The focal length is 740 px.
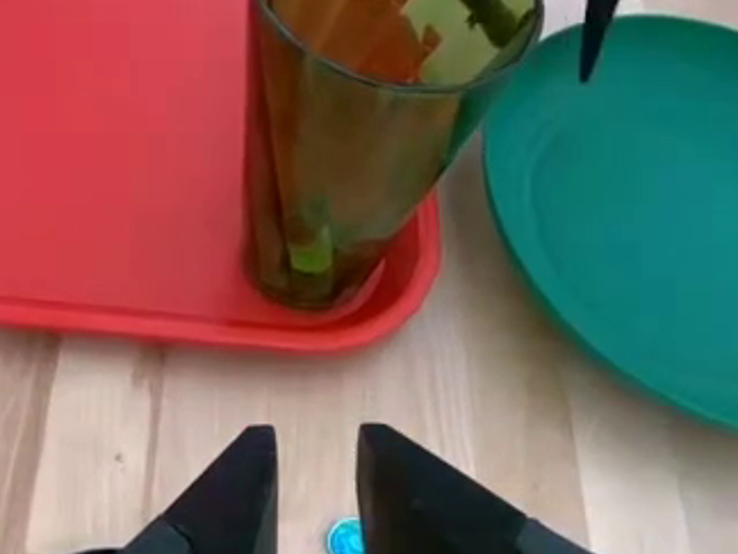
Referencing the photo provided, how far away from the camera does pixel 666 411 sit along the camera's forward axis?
14.43 inches

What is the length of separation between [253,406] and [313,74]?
0.513ft

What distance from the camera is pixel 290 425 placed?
0.313m

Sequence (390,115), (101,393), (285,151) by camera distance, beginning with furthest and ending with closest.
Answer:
(101,393)
(285,151)
(390,115)

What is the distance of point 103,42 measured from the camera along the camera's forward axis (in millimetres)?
396

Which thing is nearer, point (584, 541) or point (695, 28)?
point (584, 541)

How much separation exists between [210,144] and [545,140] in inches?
7.06

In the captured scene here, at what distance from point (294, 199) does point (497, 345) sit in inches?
5.52

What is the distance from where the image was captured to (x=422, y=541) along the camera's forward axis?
7.7cm

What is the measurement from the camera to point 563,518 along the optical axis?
0.326 metres

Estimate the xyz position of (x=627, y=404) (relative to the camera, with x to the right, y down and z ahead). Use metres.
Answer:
(0.117, 0.060, 0.363)

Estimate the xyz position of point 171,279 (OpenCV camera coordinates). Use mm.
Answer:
(-91, 1, 331)

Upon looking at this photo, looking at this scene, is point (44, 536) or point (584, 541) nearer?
point (44, 536)

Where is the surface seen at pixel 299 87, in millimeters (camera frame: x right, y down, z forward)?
(-21, -54, 217)

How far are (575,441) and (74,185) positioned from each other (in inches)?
10.33

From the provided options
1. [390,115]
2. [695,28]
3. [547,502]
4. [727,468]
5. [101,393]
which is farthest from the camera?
[695,28]

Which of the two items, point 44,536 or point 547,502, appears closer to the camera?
point 44,536

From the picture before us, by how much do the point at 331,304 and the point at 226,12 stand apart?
0.653ft

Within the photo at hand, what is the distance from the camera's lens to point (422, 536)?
0.077 metres

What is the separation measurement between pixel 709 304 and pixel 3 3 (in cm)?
40.6

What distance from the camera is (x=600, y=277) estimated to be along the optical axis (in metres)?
0.391

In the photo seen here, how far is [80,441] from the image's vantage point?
285mm

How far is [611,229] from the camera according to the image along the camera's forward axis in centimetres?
40.8
